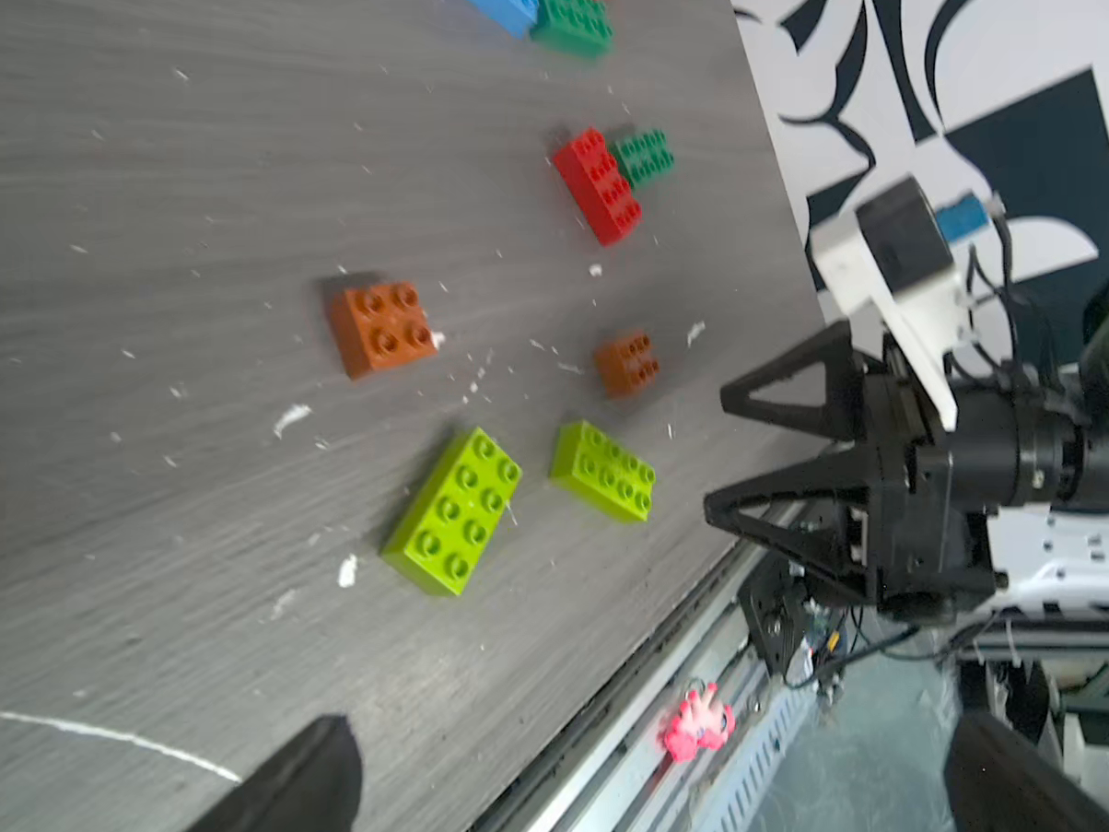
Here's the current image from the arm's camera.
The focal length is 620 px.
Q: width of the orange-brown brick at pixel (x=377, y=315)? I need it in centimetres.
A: About 3.6 cm across.
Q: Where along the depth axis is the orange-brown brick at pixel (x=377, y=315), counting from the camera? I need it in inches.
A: I'd say 10.0 in.
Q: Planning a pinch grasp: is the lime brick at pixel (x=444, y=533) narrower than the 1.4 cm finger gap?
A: no
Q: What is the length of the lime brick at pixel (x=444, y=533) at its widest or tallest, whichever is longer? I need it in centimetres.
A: It measures roughly 6.6 cm.
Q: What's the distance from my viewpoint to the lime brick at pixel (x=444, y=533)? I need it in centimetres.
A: It's roughly 26.2 cm from the lens.
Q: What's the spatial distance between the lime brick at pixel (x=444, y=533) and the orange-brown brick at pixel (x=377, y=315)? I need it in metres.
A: Roughly 0.090 m.
